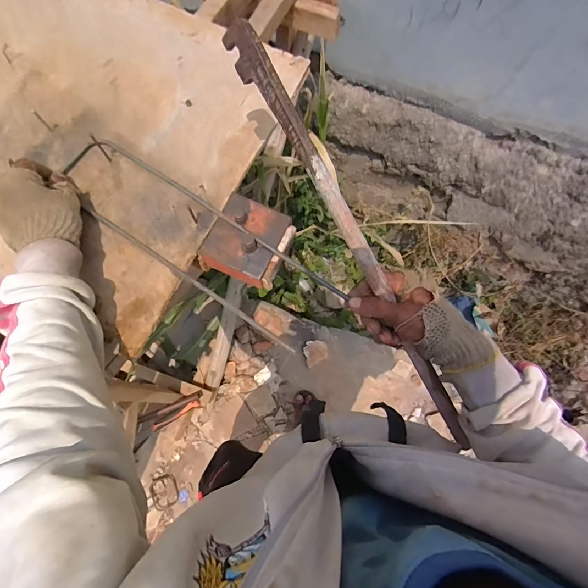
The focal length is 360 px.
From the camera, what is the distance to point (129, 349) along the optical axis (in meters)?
0.44

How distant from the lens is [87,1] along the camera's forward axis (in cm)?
58.1

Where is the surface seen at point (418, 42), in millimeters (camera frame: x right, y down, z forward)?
(367, -741, 1073)

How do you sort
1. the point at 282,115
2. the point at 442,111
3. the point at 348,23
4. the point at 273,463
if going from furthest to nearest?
the point at 442,111
the point at 348,23
the point at 273,463
the point at 282,115

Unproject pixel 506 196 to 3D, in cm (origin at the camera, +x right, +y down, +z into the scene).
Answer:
(80.4, -36.9, 137.8)

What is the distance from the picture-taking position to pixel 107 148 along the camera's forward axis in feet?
1.69

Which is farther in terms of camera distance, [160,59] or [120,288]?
[160,59]

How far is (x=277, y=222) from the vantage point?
49.4 centimetres

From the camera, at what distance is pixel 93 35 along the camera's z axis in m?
0.57

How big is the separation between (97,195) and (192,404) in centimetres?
91.6

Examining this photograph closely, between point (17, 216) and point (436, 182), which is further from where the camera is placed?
point (436, 182)

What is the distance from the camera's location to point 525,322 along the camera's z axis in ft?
5.99

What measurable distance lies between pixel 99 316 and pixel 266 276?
0.21 metres

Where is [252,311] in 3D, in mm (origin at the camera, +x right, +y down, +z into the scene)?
(-169, 73, 1478)

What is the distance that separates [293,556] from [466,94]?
137.4 cm

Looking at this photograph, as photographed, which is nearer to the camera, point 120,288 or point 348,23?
point 120,288

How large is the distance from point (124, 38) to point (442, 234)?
1.39 meters

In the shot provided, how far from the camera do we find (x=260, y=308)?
1.48 m

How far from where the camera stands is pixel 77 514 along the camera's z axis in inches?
9.05

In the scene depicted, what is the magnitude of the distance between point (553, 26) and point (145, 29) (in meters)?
0.97

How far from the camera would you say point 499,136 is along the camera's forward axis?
4.095ft

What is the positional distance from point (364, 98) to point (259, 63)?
1056 millimetres

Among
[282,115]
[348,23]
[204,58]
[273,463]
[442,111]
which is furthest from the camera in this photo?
[442,111]
